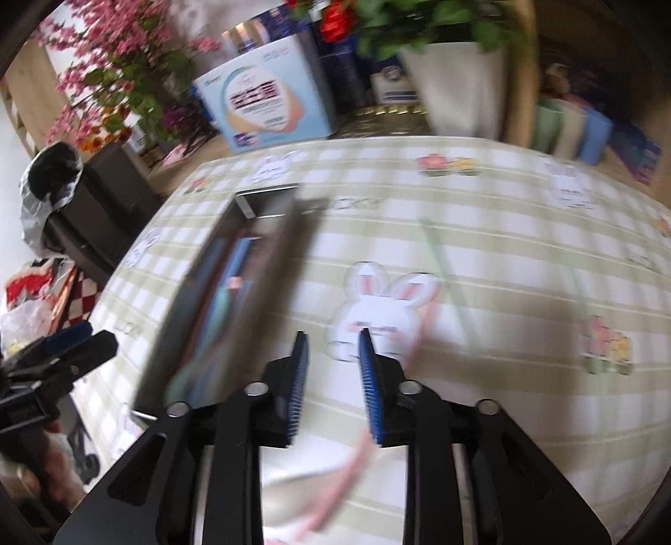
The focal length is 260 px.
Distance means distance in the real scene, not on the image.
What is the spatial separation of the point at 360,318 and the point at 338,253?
0.075 m

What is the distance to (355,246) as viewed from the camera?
25.3 centimetres

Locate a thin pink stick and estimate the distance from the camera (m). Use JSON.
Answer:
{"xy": [357, 461], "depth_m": 0.145}

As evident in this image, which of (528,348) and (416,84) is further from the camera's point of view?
(416,84)

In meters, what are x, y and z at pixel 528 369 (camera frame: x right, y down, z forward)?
(0.147, 0.068, 0.143)

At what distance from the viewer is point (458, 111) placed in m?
0.290

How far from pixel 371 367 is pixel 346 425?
0.338 feet

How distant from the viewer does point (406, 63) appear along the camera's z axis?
26.8cm

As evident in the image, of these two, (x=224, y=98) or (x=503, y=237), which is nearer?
(x=503, y=237)

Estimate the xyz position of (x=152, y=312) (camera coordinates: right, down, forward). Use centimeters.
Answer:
(-23.7, 4.6, 28.4)

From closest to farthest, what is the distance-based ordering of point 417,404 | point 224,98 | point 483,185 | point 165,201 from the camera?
1. point 417,404
2. point 483,185
3. point 224,98
4. point 165,201

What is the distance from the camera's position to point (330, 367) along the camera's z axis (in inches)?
7.53

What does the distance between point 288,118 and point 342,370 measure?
498mm

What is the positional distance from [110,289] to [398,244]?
50.1 centimetres

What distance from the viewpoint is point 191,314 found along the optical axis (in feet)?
0.781

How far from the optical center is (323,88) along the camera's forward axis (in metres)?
0.421

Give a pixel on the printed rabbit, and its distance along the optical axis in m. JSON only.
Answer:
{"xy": [378, 310], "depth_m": 0.208}

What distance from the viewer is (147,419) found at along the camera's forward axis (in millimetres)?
163

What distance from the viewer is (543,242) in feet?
0.640

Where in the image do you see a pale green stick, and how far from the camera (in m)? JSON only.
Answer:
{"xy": [449, 268], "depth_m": 0.211}
